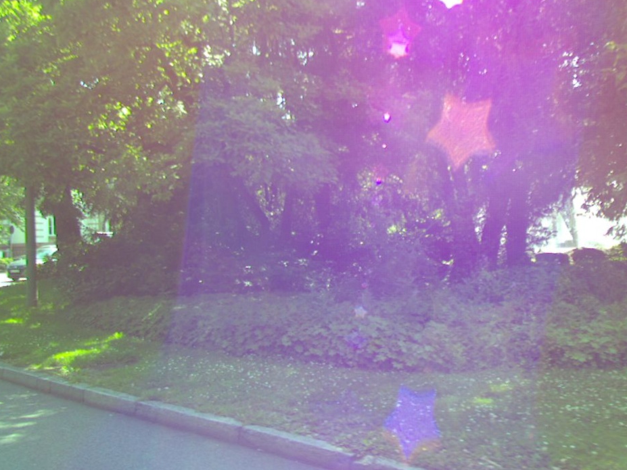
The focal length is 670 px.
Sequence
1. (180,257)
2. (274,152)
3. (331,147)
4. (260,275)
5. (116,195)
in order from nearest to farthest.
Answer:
1. (274,152)
2. (331,147)
3. (260,275)
4. (180,257)
5. (116,195)

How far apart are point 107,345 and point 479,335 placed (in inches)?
196

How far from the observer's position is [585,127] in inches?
411

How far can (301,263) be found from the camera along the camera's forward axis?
1356cm

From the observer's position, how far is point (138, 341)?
9.32 meters

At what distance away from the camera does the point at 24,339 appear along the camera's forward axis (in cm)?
1001

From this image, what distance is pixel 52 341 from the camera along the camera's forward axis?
9.63 meters

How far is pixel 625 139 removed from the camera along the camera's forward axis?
32.8 ft

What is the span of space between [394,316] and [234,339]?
2065mm

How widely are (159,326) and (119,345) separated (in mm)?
643

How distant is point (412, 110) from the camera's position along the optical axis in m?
11.3

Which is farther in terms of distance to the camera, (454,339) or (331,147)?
(331,147)

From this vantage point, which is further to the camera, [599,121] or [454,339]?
[599,121]

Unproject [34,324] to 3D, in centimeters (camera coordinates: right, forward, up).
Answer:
(-486, 1221, -152)

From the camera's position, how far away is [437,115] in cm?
1206

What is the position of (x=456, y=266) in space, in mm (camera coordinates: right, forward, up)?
(2143, 9972, -466)

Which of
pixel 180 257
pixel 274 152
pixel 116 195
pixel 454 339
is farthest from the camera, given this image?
pixel 116 195

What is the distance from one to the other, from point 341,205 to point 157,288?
1212 cm

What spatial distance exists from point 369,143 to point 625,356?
5683mm

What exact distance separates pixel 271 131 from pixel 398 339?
3.24m

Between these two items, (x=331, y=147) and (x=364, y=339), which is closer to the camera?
(x=364, y=339)

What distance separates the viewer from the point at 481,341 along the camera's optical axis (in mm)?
6983

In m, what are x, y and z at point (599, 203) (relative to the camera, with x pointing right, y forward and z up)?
(9.33, 21.40, 1.00)
